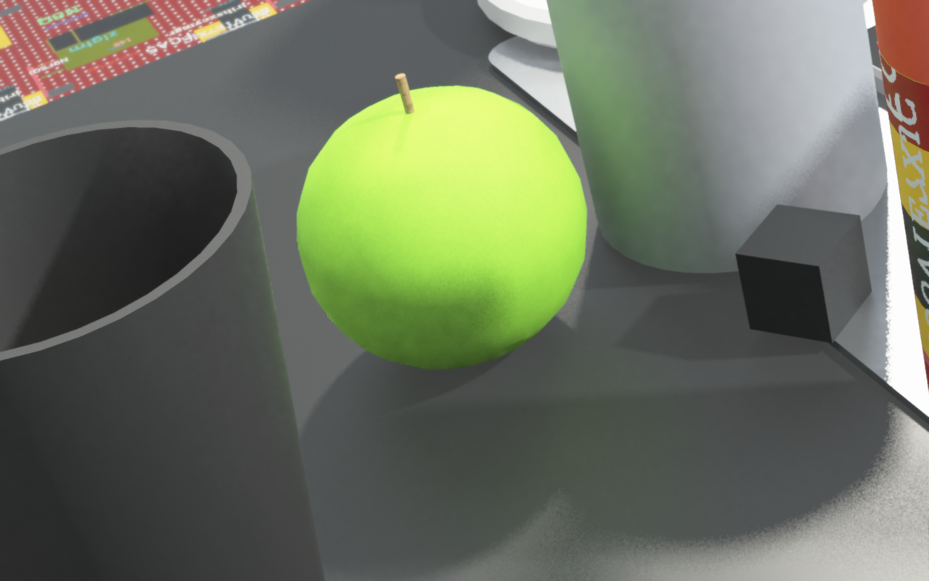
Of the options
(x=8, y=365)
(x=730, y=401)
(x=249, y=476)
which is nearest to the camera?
(x=8, y=365)

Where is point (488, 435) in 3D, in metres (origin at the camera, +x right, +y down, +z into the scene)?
(0.006, 0.036, 0.543)

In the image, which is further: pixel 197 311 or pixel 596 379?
pixel 596 379

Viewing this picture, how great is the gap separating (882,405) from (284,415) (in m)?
0.147

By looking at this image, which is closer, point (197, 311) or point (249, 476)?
point (197, 311)

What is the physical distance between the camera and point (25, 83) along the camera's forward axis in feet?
8.929

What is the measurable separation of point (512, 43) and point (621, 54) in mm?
171

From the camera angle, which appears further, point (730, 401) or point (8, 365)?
point (730, 401)

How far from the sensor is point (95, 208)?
48.9 cm

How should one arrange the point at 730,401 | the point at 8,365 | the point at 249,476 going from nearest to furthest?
the point at 8,365 < the point at 249,476 < the point at 730,401

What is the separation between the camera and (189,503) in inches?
17.37

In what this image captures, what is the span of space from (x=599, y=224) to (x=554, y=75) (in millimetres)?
99

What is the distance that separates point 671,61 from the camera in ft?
1.777

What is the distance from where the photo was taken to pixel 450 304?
0.533m

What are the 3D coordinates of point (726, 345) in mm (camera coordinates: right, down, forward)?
(66, 14, 552)

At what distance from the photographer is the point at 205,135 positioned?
46.6 cm

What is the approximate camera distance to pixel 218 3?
2.791 m

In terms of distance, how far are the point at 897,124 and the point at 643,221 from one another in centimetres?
14.4

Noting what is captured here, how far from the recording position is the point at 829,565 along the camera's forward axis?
0.475 meters

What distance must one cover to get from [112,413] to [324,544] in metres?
0.113

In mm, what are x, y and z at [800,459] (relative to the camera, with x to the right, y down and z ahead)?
(78, 39, 507)

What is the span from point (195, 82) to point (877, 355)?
12.13 inches

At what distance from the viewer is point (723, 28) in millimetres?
535
